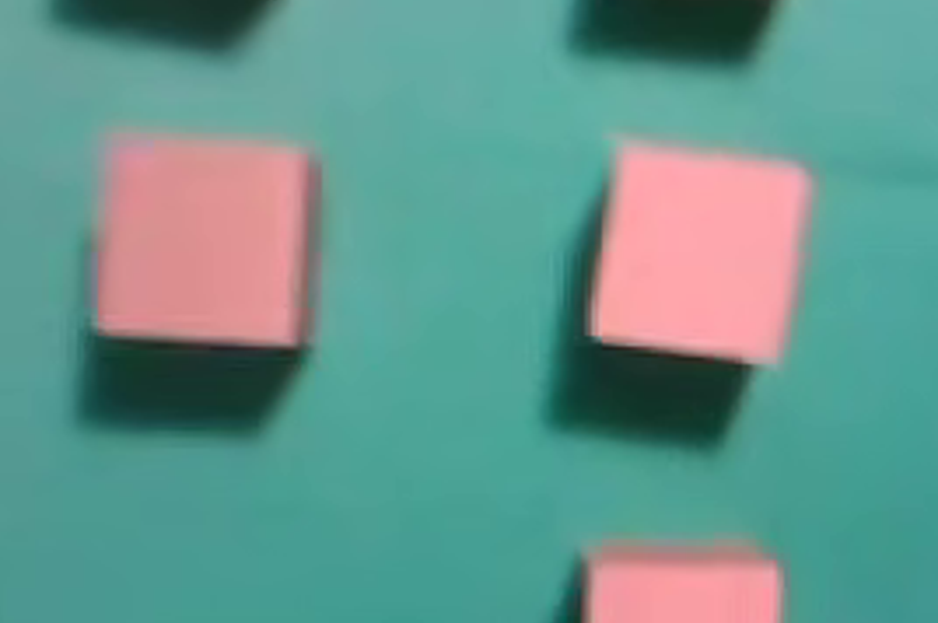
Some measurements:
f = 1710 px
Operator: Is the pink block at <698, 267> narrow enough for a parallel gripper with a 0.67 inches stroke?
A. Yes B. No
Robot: B.
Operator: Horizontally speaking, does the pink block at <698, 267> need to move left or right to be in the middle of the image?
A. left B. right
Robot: A.
